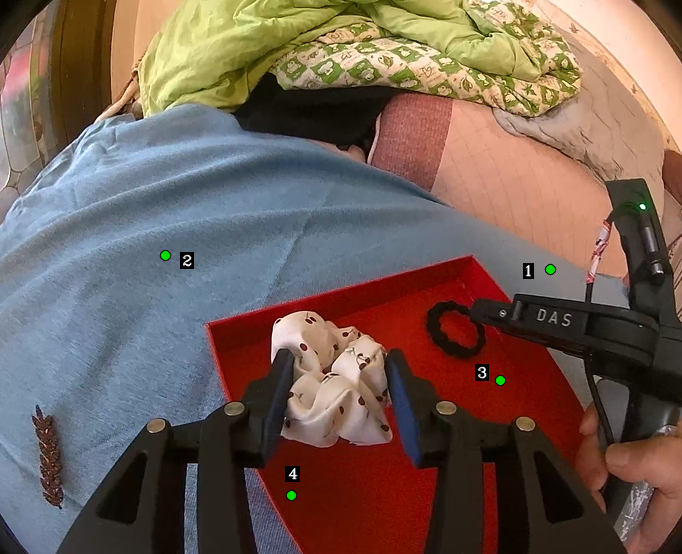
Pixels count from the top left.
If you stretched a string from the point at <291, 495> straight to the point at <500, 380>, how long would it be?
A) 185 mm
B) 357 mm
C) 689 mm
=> A) 185 mm
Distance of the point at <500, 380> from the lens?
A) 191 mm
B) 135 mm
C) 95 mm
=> A) 191 mm
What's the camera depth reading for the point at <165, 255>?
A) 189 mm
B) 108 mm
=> A) 189 mm
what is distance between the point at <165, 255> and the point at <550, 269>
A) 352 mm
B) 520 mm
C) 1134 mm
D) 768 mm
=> B) 520 mm
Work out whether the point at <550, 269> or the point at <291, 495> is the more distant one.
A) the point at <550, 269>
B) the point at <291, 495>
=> A) the point at <550, 269>
